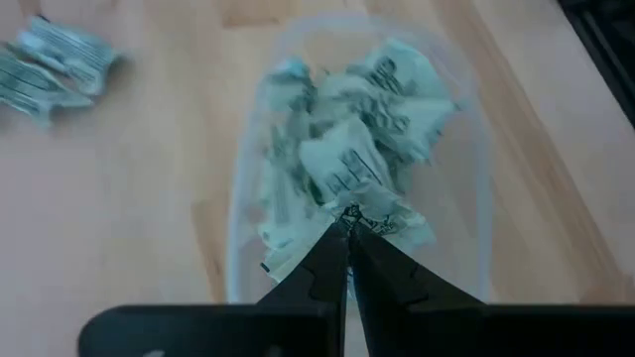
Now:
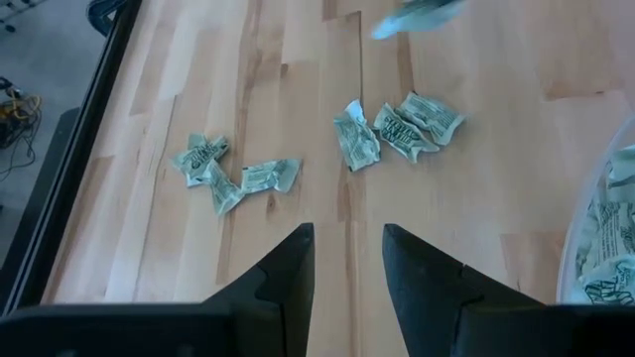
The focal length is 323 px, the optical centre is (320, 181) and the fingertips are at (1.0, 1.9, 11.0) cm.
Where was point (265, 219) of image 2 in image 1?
out of view
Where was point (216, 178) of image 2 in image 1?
out of view
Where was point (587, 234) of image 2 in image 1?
[266, 182]
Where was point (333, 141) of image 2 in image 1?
out of view
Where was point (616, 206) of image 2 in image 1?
[285, 143]
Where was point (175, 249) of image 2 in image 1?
out of view
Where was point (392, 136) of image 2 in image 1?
[2, 87]
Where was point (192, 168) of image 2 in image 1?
out of view
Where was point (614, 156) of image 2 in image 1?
[267, 81]
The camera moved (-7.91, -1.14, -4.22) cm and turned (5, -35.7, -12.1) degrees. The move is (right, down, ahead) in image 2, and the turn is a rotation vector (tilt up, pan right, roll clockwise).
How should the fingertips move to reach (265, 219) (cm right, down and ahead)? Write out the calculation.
Match in image 1: out of view, so can't triangulate
Estimated depth ≈ 27.4 cm
Right of the camera = (x − centre x) × depth / focal length = (265 − 320) × 27.4 / 323 = -4.7 cm
Down from the camera = (y − centre y) × depth / focal length = (219 − 181) × 27.4 / 323 = 3.2 cm
From the fingertips = (right, down, depth) − fingertips = (-4.7, 3.2, 27.4) − (1.0, 1.9, 11.0) = (-5.7, 1.3, 16.4) cm
Between the fingers? no
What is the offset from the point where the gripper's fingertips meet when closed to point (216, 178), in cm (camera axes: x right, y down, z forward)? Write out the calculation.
Match in image 1: out of view, so can't triangulate
Estimated depth ≈ 29.6 cm
Right of the camera = (x − centre x) × depth / focal length = (216 − 320) × 29.6 / 323 = -9.5 cm
Down from the camera = (y − centre y) × depth / focal length = (178 − 181) × 29.6 / 323 = -0.3 cm
From the fingertips = (right, down, depth) − fingertips = (-9.5, -0.3, 29.6) − (1.0, 1.9, 11.0) = (-10.5, -2.2, 18.6) cm
Between the fingers? no
